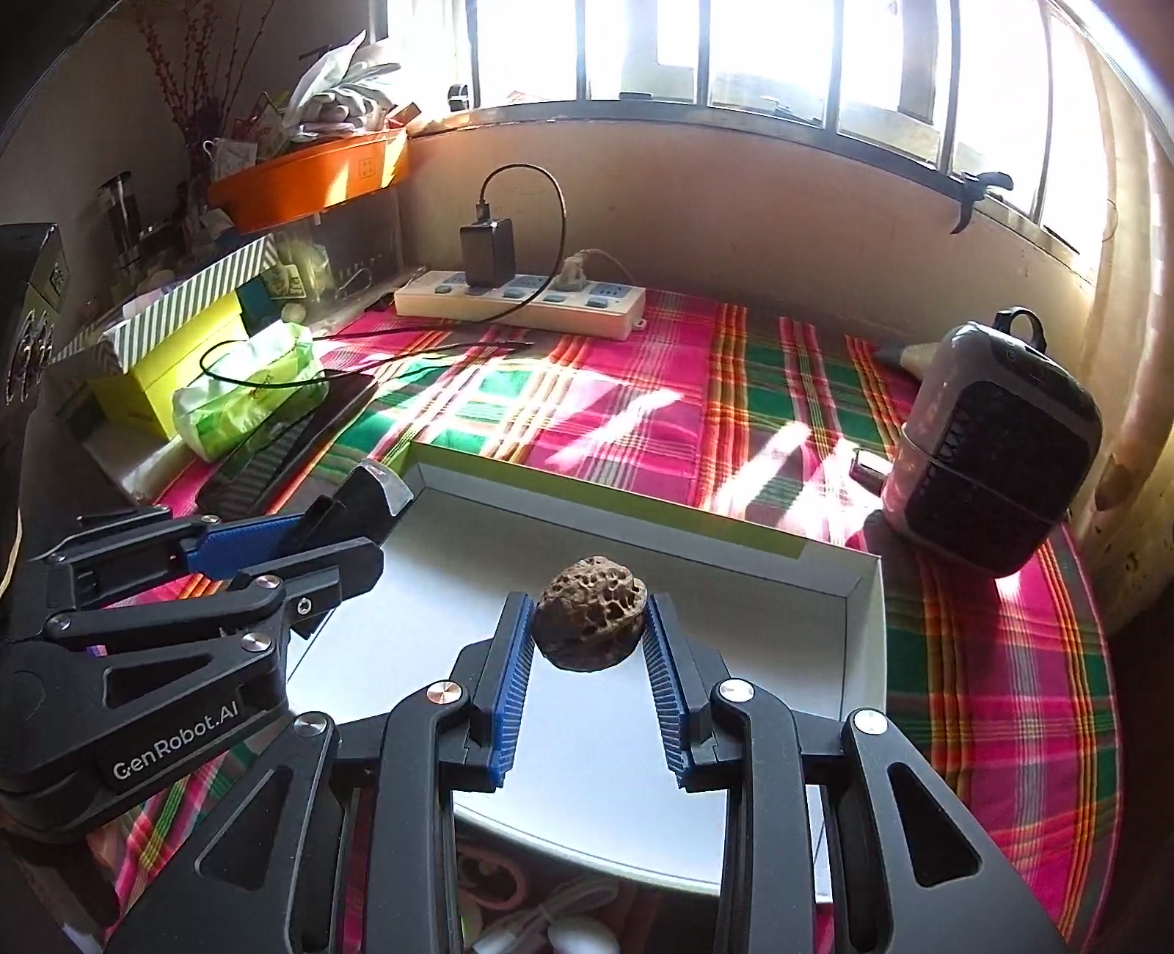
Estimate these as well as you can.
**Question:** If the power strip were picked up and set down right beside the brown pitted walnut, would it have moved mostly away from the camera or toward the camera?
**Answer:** Toward the camera

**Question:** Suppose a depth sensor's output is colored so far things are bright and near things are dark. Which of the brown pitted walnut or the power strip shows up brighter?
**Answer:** The power strip

